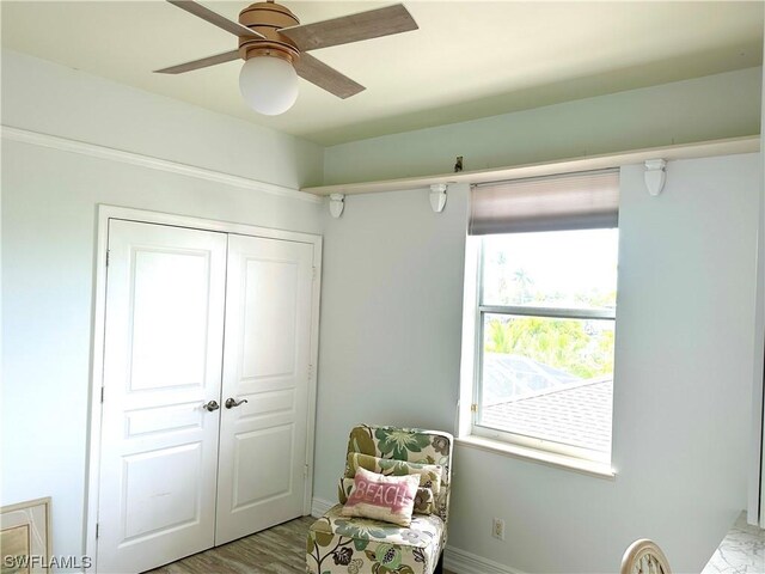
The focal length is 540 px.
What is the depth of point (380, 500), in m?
2.740
